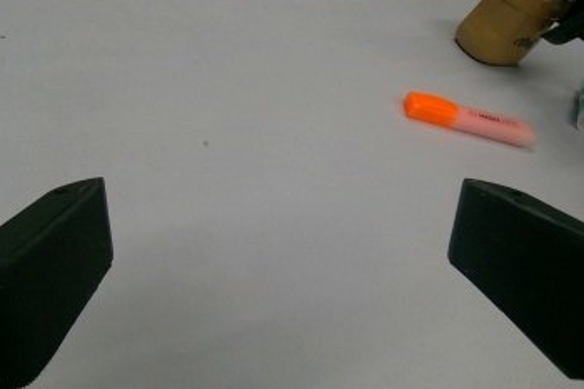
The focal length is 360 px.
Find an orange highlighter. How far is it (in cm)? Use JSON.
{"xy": [468, 121], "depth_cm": 30.8}
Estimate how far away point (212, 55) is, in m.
0.300
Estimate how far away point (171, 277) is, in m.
0.179
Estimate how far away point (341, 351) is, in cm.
17.6
